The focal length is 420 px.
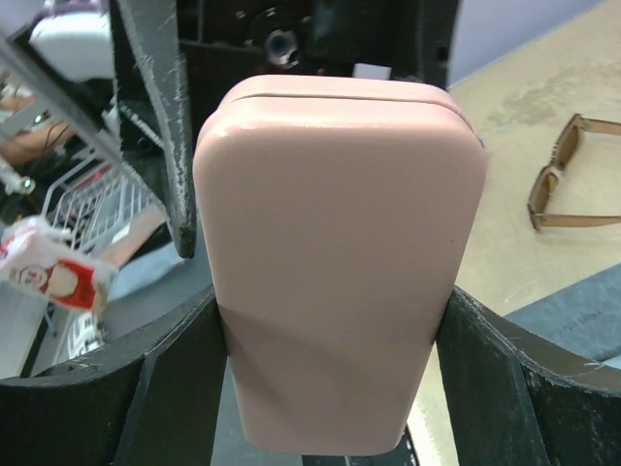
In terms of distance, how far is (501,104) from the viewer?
59.8cm

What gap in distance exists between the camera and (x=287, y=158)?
0.092 meters

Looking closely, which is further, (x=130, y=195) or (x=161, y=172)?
(x=130, y=195)

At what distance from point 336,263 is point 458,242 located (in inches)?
1.24

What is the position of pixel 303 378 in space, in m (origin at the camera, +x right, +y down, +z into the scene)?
(-0.002, 0.048, 0.138)

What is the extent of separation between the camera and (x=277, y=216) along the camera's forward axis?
10.1 cm

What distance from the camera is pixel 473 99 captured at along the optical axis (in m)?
0.637

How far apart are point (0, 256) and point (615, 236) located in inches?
33.36

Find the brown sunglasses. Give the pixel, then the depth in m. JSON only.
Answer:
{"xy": [554, 184], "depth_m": 0.449}

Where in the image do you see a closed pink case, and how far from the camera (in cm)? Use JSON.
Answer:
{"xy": [336, 252], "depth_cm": 10.7}

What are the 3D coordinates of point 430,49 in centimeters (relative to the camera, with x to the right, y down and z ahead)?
(5.0, -7.7, 17.4)

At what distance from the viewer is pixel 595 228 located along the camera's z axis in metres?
0.408

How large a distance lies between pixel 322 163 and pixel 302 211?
0.013 m

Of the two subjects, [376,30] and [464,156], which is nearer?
[464,156]

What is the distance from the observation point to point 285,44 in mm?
185

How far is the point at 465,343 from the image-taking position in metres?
0.107

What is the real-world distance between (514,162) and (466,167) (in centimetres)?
48.4

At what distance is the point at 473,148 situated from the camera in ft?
0.302
